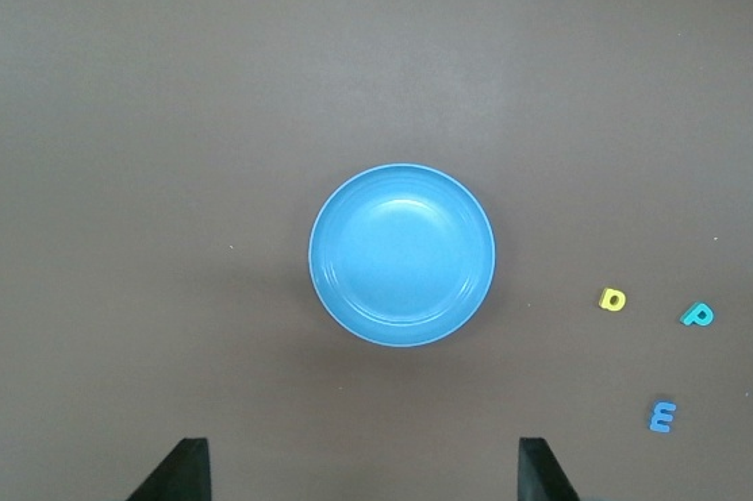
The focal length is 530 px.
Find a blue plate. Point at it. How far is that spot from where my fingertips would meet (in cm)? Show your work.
Where the fingertips would meet: pixel (366, 449), depth ≈ 16.4 cm
Blue plate: pixel (402, 238), depth ≈ 57.1 cm
Forward = object depth - fingertip depth = 57.1 - 16.4 = 40.7 cm
Right of the fingertips ≈ 1.4 cm
Down from the fingertips ≈ -7.7 cm
Straight-line distance = √(forward² + right² + down²) = √(40.7² + 1.4² + (-7.7)²) = 41.4 cm
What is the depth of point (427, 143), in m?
0.562
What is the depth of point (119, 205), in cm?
56.9
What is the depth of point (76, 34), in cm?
54.1
